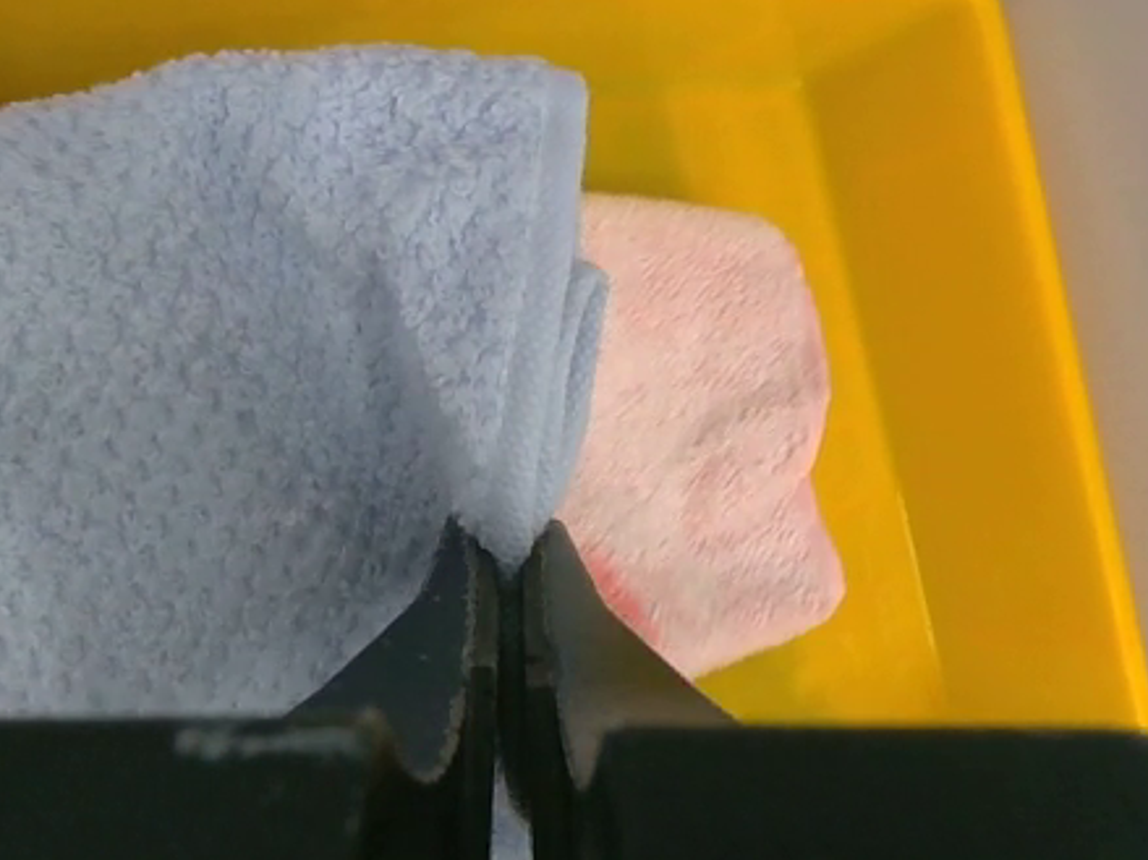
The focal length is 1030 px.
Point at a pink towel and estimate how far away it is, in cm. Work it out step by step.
Location: (689, 511)
Edges: (678, 204), (710, 668)
Apparent size = sqrt((710 - 678)**2 + (668 - 204)**2) = 465 px
Actual size ~ 11.3 cm
Depth = focal length * actual size / apparent size = 1030 * 11.3 / 465 = 25.0 cm
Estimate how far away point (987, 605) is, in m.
0.312
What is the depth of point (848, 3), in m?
0.265
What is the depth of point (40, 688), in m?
0.149
